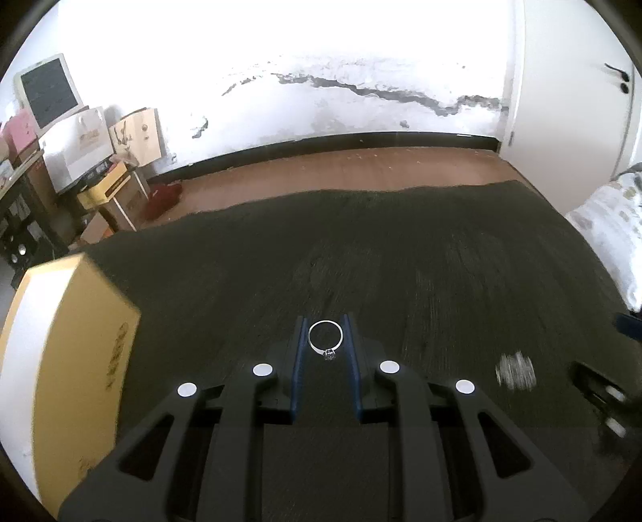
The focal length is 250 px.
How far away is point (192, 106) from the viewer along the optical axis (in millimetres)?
1078

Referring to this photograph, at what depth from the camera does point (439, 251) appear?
0.252 metres

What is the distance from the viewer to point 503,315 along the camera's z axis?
19.1cm

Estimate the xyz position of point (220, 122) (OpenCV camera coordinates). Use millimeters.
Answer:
(-597, -807, 1189)

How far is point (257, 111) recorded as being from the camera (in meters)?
1.177

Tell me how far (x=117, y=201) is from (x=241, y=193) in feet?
2.355

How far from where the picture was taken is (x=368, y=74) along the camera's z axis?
105.9 cm

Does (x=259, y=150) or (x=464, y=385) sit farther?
(x=259, y=150)

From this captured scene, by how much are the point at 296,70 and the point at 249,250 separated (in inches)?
49.15

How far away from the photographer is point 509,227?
266 mm

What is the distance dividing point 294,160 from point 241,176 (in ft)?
1.073

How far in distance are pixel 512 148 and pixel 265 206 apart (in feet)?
5.691

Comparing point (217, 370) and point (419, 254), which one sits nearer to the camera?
point (217, 370)

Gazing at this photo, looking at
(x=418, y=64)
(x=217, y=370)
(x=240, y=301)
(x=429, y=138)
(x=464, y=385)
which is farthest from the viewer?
(x=429, y=138)

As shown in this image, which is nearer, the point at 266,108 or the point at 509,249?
the point at 509,249

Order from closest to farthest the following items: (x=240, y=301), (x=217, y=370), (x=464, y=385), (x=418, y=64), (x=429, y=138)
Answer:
(x=464, y=385), (x=217, y=370), (x=240, y=301), (x=418, y=64), (x=429, y=138)

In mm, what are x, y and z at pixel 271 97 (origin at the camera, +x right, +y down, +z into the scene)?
(-282, -900, 1127)

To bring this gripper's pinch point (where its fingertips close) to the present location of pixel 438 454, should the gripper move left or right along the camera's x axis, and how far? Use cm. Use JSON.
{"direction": "right", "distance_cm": 2.9}

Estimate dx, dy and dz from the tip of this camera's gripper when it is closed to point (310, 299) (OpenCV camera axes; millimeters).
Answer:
(-10, 2, 100)

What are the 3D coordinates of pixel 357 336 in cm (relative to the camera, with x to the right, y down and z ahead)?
(1.5, 3.3, 10.1)

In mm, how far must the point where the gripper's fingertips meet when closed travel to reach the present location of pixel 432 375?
114

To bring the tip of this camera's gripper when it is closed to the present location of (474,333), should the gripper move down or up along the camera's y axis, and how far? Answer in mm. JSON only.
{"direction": "down", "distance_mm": 32}

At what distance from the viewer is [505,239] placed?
0.252m

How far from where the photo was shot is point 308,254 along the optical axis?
0.878 feet

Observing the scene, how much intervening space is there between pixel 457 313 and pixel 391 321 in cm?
6.6

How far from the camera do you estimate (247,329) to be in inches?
8.47

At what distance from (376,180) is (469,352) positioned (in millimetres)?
1106
